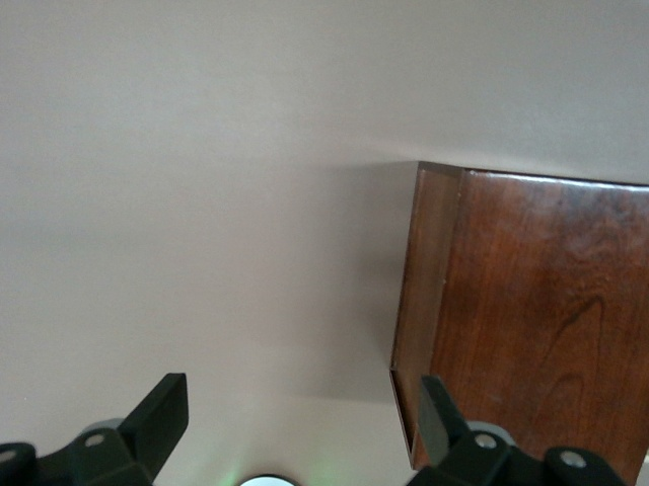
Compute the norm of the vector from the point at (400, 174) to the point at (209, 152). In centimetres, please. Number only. 27.8
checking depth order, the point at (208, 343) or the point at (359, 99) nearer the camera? point at (359, 99)
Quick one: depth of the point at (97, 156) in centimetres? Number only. 57.3
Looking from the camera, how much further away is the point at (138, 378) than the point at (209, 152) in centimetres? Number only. 9.8
